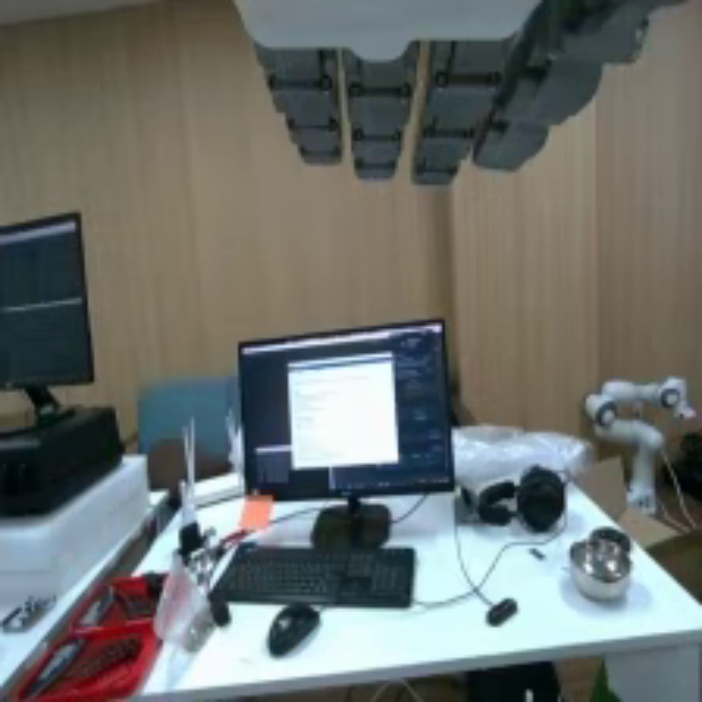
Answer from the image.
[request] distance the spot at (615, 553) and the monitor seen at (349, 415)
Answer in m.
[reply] 0.620 m
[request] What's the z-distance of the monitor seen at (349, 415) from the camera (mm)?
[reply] 1110 mm
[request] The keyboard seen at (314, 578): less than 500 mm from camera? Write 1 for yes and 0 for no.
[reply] 0
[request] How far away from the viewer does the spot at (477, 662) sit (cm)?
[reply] 74.2 cm
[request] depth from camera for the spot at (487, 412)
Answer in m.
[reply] 2.615 m
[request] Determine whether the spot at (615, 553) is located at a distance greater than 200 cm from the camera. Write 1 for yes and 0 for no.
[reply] 0
